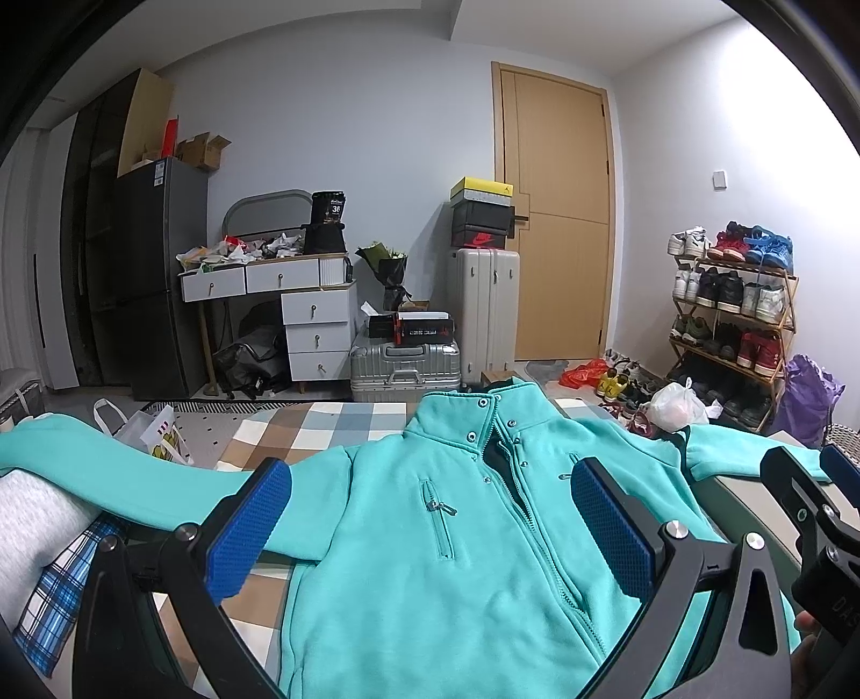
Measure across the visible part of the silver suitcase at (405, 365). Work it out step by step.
Real size ≈ 43.9 cm
Endpoints: (350, 365), (459, 365)
Size in the image = 459 − 350 = 109 px
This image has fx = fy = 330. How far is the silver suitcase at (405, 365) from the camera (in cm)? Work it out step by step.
Distance = focal length × real size / size in the image = 330 × 43.9 / 109 = 132.9 cm
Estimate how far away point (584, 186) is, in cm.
179.7
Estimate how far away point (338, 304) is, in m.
1.441
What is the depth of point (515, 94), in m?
1.524
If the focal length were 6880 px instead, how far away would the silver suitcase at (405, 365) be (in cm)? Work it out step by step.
Distance = focal length × real size / size in the image = 6880 × 43.9 / 109 = 2770.9 cm
